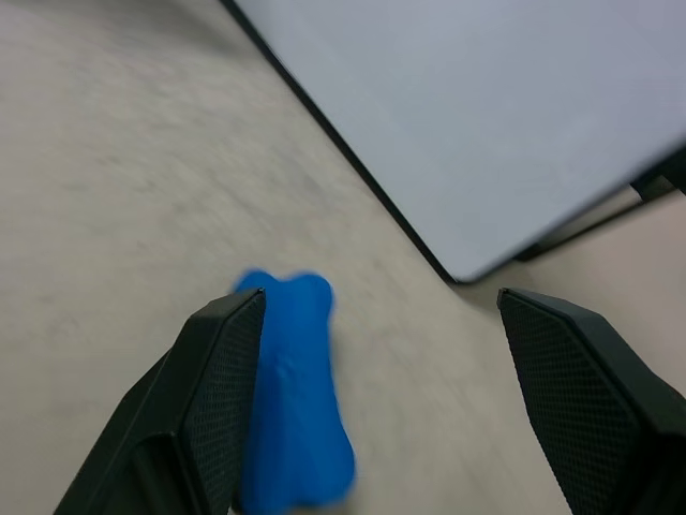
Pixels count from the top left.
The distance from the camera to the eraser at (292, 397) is 5.0 inches.
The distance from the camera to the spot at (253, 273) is 6.3 inches.
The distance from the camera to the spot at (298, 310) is 5.8 inches.
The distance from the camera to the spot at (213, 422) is 2.7 inches.
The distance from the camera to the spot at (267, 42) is 10.2 inches.
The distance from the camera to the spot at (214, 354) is 2.8 inches.
